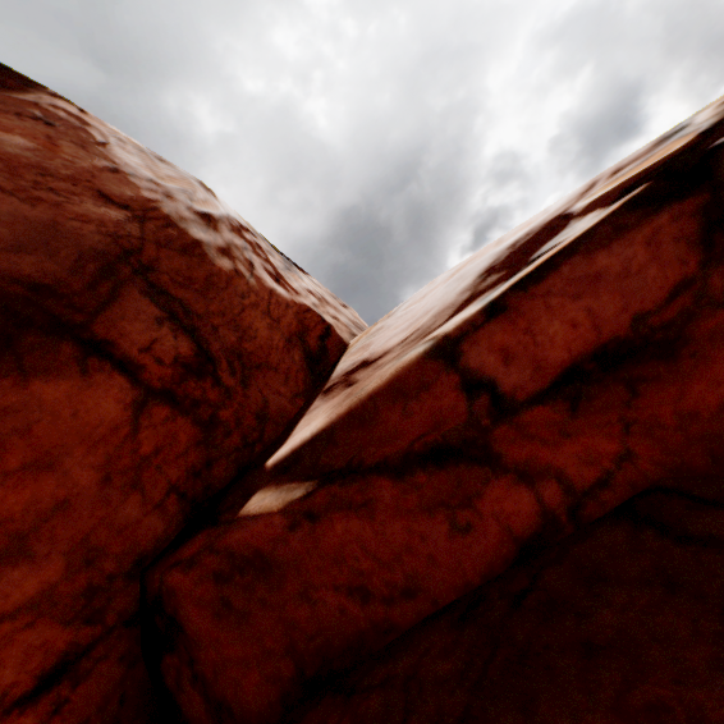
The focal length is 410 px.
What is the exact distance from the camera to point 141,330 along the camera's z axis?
501 centimetres

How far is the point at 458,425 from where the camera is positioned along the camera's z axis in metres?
3.95

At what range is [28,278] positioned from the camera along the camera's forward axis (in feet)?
14.4

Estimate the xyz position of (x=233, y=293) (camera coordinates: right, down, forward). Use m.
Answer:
(-2.06, -1.10, 6.54)

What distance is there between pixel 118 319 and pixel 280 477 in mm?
2671

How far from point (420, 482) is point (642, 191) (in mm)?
3690

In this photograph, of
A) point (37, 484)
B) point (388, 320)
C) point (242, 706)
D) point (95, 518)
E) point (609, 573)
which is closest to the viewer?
point (609, 573)

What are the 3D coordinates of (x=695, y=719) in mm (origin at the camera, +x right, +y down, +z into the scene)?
(1620, 1735, 2025)

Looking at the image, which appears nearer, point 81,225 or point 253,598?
point 253,598

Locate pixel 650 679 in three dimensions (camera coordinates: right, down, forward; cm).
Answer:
(155, 170, 223)

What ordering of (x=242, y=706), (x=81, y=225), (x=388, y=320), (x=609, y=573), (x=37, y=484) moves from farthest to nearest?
1. (x=388, y=320)
2. (x=81, y=225)
3. (x=37, y=484)
4. (x=242, y=706)
5. (x=609, y=573)

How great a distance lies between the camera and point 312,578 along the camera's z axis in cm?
377

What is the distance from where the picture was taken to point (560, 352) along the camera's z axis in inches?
153

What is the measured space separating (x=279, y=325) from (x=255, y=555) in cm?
407

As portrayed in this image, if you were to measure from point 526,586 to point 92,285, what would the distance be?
522 cm

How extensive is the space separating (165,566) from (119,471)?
1173 millimetres

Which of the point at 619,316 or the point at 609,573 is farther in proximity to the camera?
the point at 619,316

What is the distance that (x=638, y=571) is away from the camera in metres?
2.69

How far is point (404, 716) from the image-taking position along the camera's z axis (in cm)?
276

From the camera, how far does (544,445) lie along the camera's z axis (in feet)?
11.8

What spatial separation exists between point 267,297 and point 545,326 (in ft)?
15.9

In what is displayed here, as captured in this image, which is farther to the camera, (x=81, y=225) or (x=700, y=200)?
(x=81, y=225)

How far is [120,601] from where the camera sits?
453 centimetres
